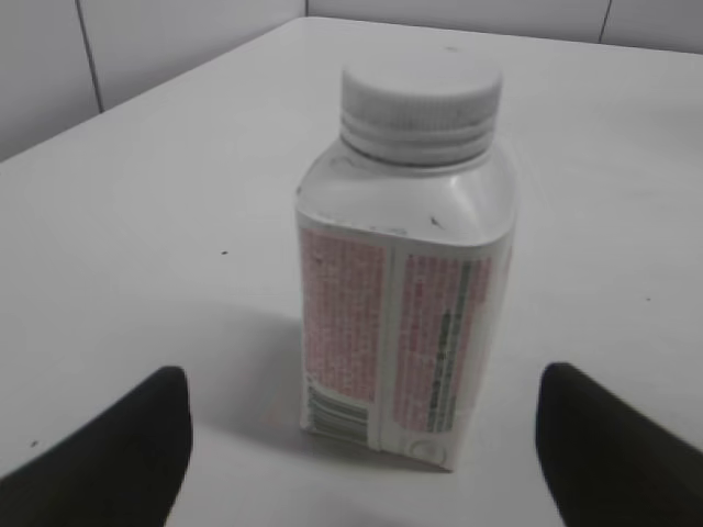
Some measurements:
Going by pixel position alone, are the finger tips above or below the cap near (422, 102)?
Below
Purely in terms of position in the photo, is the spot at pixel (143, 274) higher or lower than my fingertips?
Higher
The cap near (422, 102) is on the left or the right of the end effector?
Right
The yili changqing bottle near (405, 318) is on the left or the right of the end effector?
Right
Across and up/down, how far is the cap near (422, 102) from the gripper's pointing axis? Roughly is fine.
1 centimetre right; 6 centimetres up
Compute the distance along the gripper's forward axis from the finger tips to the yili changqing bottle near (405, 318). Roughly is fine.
4 centimetres
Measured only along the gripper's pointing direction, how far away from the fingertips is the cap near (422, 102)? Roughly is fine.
4 centimetres
